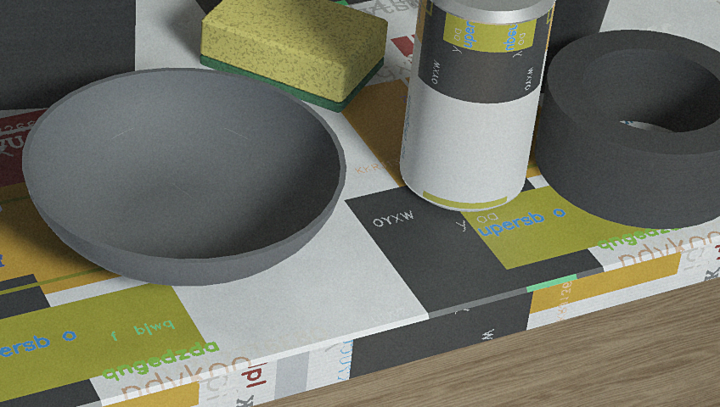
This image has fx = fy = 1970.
[request] So how far away from us is the bowl seen at (183, 175) in this picture? Answer in millimeters.
[reply] around 1005 mm
[request] So is the spot at pixel (630, 11) further from the camera than 700 mm, would you say?
[reply] yep
[request] What's the as-the-crow-flies distance from the bowl seen at (183, 175) to the sponge seen at (296, 47)? Answer in millimeters.
[reply] around 104 mm
[request] The spot at pixel (230, 302) and the spot at pixel (134, 161): distance? Answer in millimeters.
[reply] around 109 mm
[request] Tell me if the sponge seen at (296, 47) is farther away than the spot at pixel (233, 262).
[reply] yep
[request] Report the depth value at the spot at pixel (628, 17). Answer in millimeters.
[reply] around 1168 mm
[request] Would you say the spot at pixel (230, 302) lies more than 2200 mm from where the camera is?
[reply] nope
[request] distance from camera to the spot at pixel (426, 247)? Answer in millimeters.
[reply] around 983 mm
